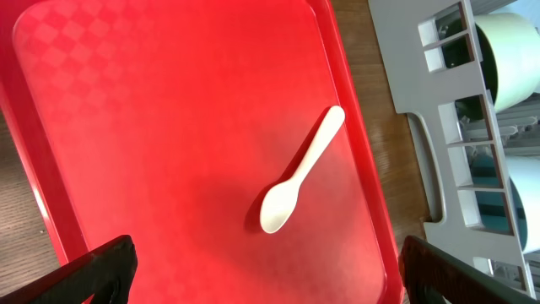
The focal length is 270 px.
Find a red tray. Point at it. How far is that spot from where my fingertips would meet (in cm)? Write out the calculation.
Where the fingertips would meet: pixel (267, 249), depth: about 9.5 cm
Red tray: pixel (167, 95), depth: about 23.4 cm
Forward = object depth - fingertip depth = 23.4 - 9.5 = 13.9 cm
Right of the fingertips: about -8.7 cm
Down from the fingertips: about -8.3 cm
Total distance = sqrt(forward^2 + right^2 + down^2) = sqrt(13.9^2 + (-8.7)^2 + (-8.3)^2) = 18.4 cm
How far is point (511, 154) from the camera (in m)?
0.394
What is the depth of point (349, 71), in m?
0.306
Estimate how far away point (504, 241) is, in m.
0.288
